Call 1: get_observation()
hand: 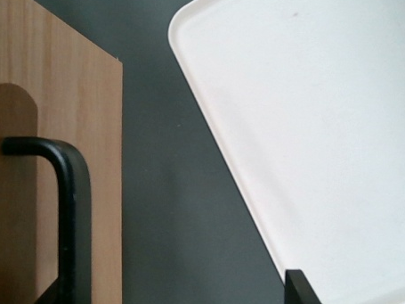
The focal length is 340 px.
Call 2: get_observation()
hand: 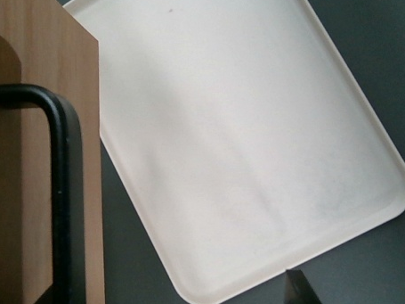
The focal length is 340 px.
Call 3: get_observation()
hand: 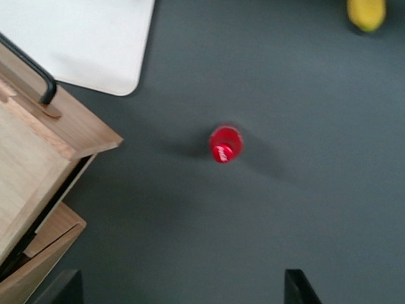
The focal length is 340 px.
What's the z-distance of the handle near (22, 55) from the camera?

15 inches

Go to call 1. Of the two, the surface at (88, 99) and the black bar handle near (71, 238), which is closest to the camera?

the black bar handle near (71, 238)

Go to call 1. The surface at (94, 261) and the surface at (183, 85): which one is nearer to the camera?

the surface at (94, 261)

